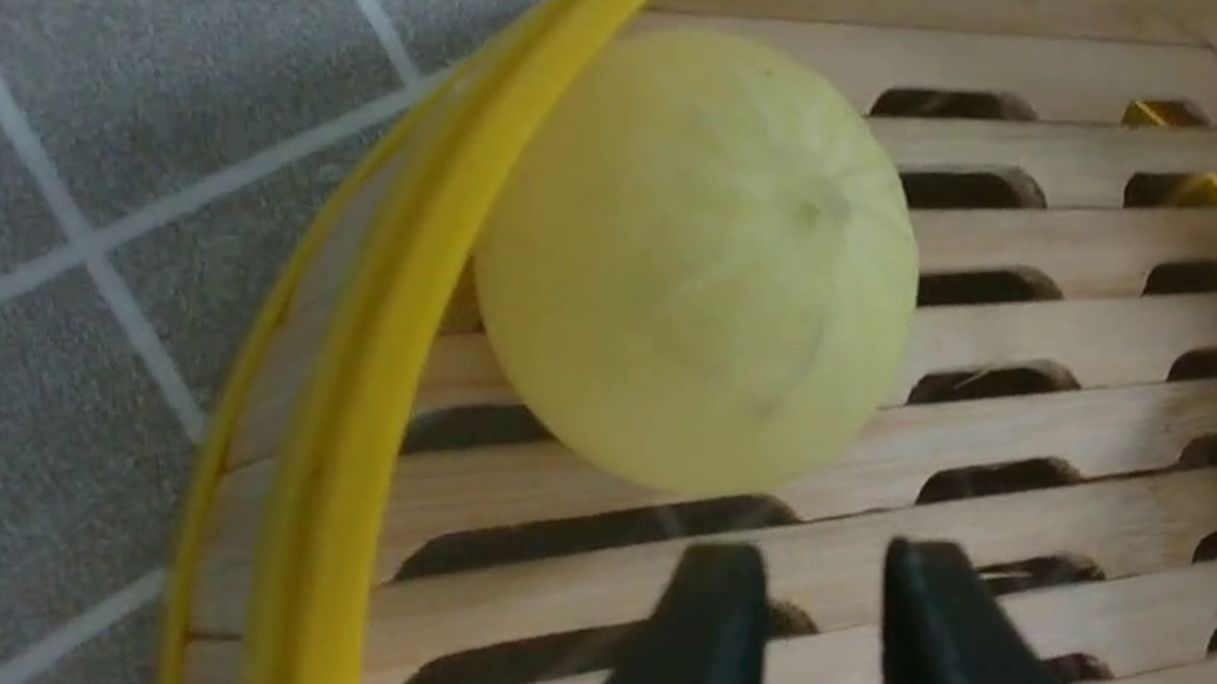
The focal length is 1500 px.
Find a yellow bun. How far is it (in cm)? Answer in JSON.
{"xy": [693, 261], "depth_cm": 15.1}
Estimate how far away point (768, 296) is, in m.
0.154
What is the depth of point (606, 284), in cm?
15.1
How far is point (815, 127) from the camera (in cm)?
16.3
